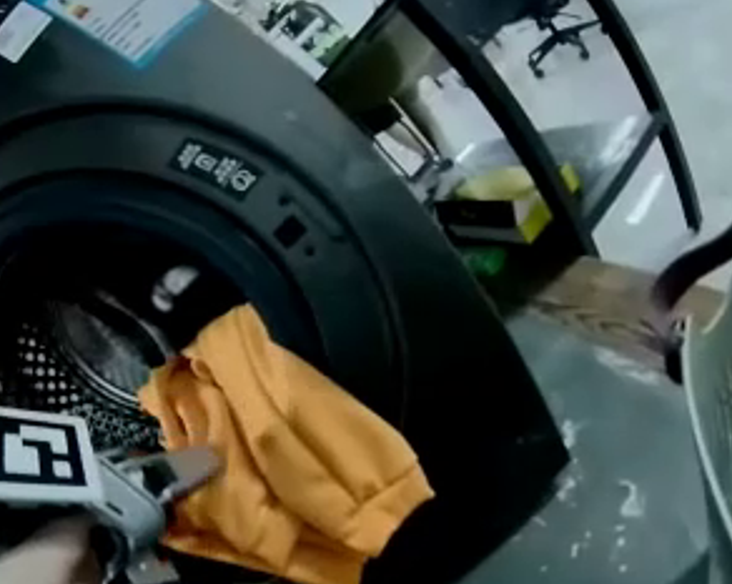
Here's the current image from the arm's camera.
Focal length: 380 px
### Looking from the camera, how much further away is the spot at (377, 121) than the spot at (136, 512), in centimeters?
100.4 cm

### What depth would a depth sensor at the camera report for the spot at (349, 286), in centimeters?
29.2 cm

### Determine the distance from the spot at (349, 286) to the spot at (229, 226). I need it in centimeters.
9.7 cm

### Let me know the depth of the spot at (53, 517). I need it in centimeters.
12.6 cm

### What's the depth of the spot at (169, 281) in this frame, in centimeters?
68.1 cm

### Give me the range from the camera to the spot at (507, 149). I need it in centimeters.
118.1 cm

